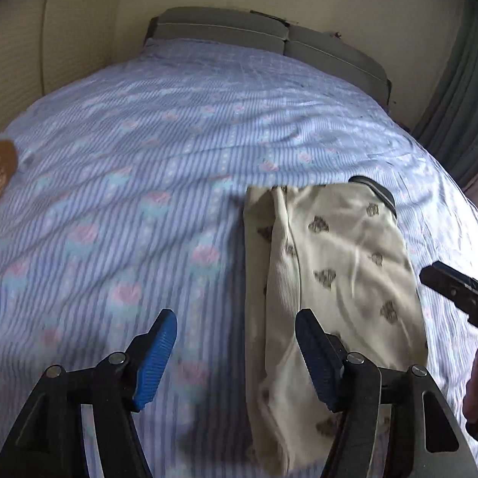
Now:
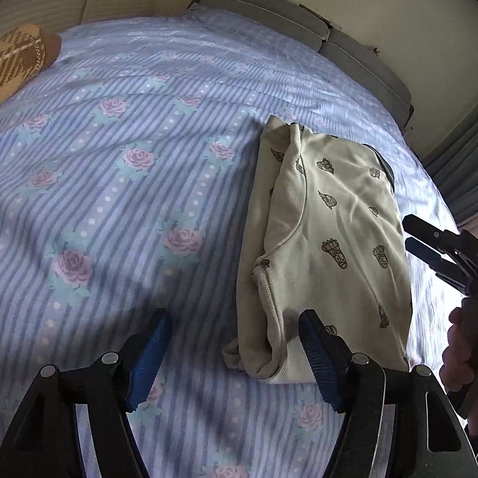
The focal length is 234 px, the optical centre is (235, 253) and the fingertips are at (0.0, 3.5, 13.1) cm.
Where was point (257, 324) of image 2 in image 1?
[267, 444]
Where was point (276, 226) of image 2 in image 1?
[273, 344]
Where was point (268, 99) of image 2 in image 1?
[243, 154]
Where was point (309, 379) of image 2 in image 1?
[318, 456]
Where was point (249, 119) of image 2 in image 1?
[226, 197]
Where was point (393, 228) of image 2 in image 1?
[400, 269]
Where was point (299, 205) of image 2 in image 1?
[294, 306]
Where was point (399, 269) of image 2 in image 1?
[410, 318]
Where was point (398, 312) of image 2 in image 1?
[412, 358]
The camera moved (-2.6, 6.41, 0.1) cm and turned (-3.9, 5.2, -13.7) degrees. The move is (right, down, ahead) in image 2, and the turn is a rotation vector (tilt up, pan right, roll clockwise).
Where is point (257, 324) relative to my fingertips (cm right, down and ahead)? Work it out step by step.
Match in image 1: (267, 444)
Lens distortion: too large to triangulate
Depth by eye ≈ 11.3 cm
Right of the camera ≈ 1.1 cm
Down from the camera ≈ 3.6 cm
From the fingertips = (right, down, depth) − fingertips = (1.1, 3.6, 11.3) − (0.0, 3.5, 13.1) = (1.1, 0.1, -1.8) cm
Between the fingers? yes
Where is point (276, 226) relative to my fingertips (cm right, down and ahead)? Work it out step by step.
Match in image 1: (273, 344)
Lens distortion: small
Corrected for the turn = (273, 344) rotated by (3.9, -5.2, 13.7) degrees = (231, 329)
Shift in y = 329 − 226 = 103 px
Pixels from centre = 329 − 253 = 76 px
Depth = (focal length × move down − pixels from centre × move ahead) ÷ shift = (234 × 6.41 − 76 × 0.1) ÷ 103 = (1499.94 − 7.6) ÷ 103 = 1492.34 ÷ 103 = 14.5 cm
Right of the camera = (x − centre x) × depth ÷ focal length = (276 − 235) × 14.5 ÷ 234 = 2.5 cm
Down from the camera = (y − centre y) × depth ÷ focal length = (226 − 253) × 14.5 ÷ 234 = -1.7 cm
From the fingertips = (right, down, depth) − fingertips = (2.5, -1.7, 14.5) − (0.0, 3.5, 13.1) = (2.5, -5.2, 1.4) cm
Between the fingers? no
